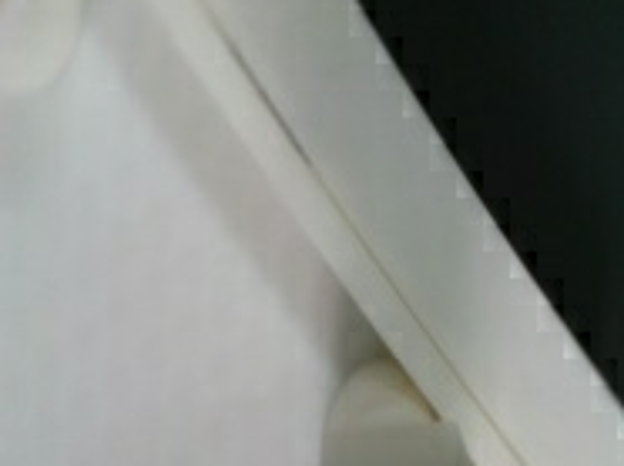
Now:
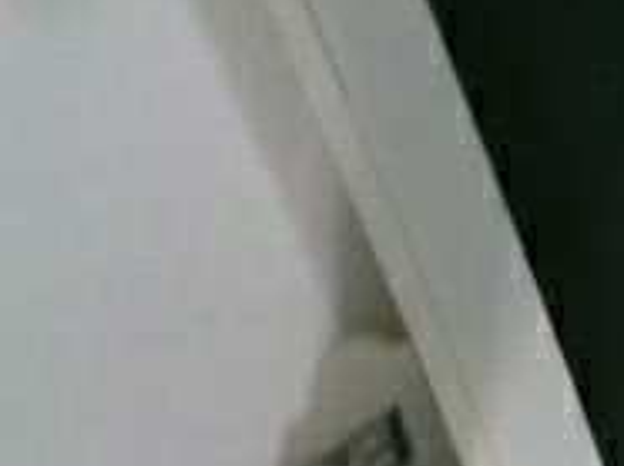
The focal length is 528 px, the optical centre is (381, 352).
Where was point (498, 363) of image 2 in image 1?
[482, 342]
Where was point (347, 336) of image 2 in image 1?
[348, 377]
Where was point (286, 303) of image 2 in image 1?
[290, 377]
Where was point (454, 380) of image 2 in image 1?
[446, 377]
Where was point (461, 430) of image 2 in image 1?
[460, 417]
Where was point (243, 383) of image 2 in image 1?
out of view
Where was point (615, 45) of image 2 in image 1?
out of view
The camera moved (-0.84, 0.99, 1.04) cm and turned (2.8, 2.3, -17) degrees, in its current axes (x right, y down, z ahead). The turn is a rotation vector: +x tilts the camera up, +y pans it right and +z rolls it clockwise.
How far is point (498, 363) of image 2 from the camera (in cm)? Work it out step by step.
Match in image 1: (482, 342)
Lens distortion: small
Corrected for the turn = (482, 342) rotated by (-2.8, -2.3, 17) degrees = (455, 394)
Shift in x = 455 − 498 = -43 px
Pixels from centre = 455 − 381 = 74 px
Depth = (focal length × move right − pixels from centre × move ahead) / shift = (528 × (-0.84) − 74 × 1.04) / (-43) = (-443.52 − 76.96) / (-43) = -520.48 / (-43) = 12.1 cm
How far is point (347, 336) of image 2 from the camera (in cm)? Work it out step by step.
Match in image 1: (348, 377)
Lens distortion: small, but non-square pixels can throw off triangulation
Depth ≈ 14.3 cm
